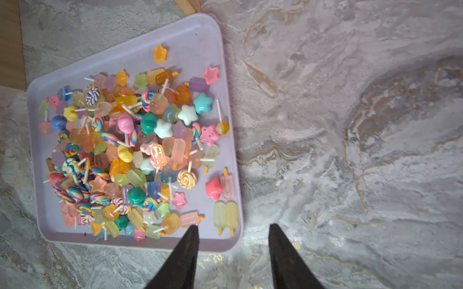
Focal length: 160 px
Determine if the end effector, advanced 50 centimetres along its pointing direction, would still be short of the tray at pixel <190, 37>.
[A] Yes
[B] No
[B] No
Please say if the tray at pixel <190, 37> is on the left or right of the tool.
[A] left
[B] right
[A] left
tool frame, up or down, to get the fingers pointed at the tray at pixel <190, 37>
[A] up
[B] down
[A] up
